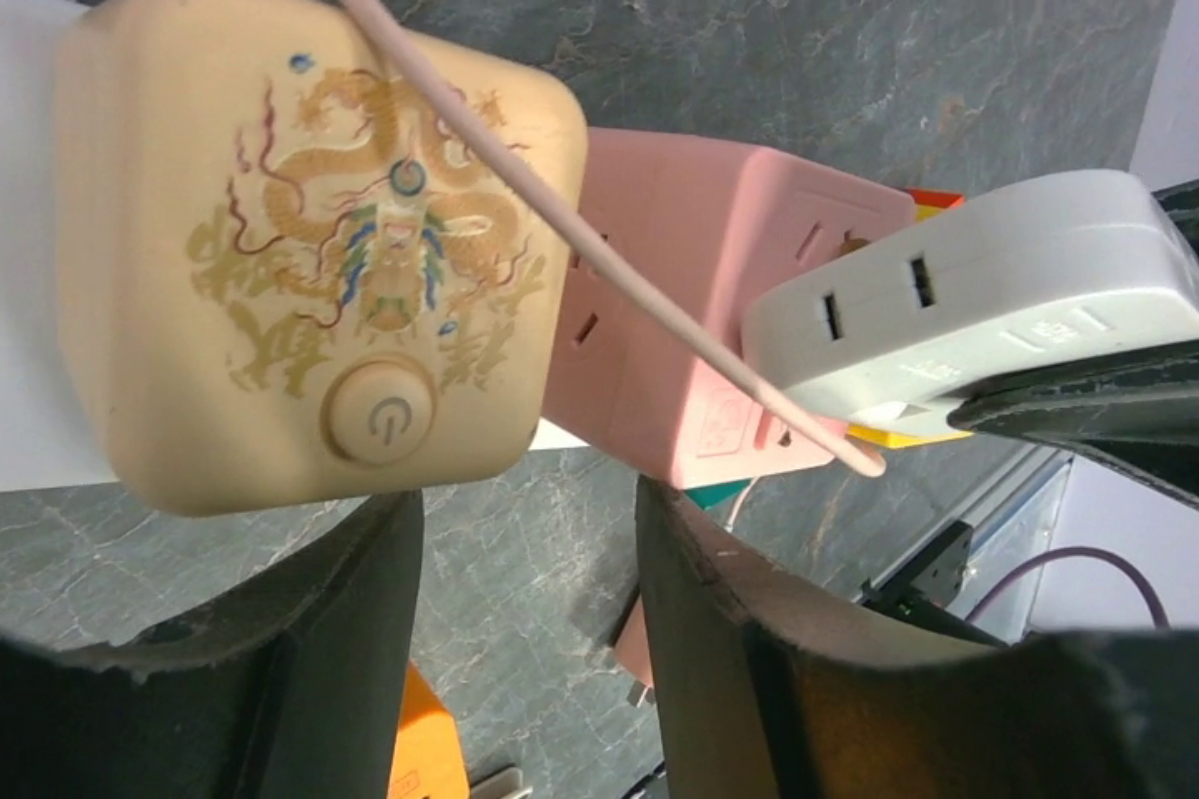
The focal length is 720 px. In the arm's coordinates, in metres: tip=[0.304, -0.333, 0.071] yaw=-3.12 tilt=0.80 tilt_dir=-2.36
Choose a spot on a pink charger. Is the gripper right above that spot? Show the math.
Pink charger: at (723, 215)
Where the gripper would land: (394, 406)
Error right in the picture ≈ 0.016 m
Error up in the picture ≈ 0.057 m
Picture right, in the arm's axes = (cos(yaw), sin(yaw)) = (cos(-3.12), sin(-3.12)) = (-1.000, -0.022)
Picture up, in the arm's axes = (-sin(yaw), cos(yaw)) = (0.022, -1.000)
Move = error right · picture right + error up · picture up = 0.016 · (-1.000, -0.022) + 0.057 · (0.022, -1.000) = (-0.015, -0.057) m
Goal = tip + move = (0.304, -0.333) + (-0.015, -0.057) = (0.289, -0.390) m
Distance to move = √((-0.015)² + (-0.057)²) = 0.059 m
Lined up (within 0.02 m)? 0.059 ≥ 0.02, so no
